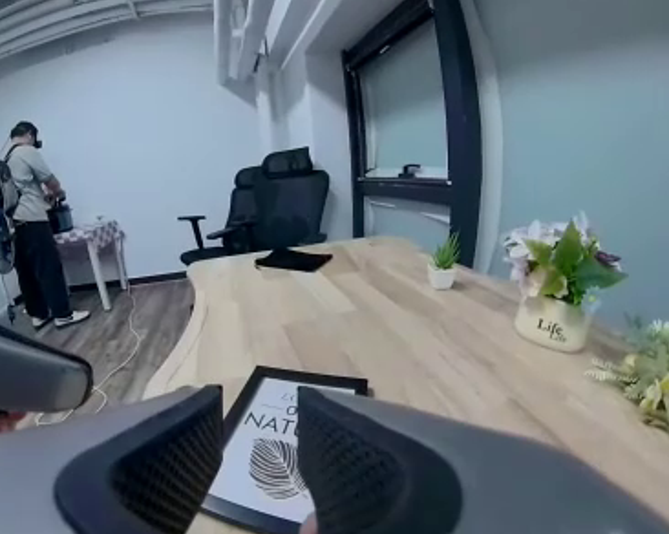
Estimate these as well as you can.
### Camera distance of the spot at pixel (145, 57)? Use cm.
182.1 centimeters

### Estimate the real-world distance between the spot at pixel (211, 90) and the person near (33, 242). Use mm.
2098 millimeters

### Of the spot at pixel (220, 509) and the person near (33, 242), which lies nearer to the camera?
the spot at pixel (220, 509)

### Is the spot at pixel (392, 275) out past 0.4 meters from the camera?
yes

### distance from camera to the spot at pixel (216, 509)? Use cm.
17.7 centimeters

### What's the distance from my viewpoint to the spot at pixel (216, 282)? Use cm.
68.6 centimeters

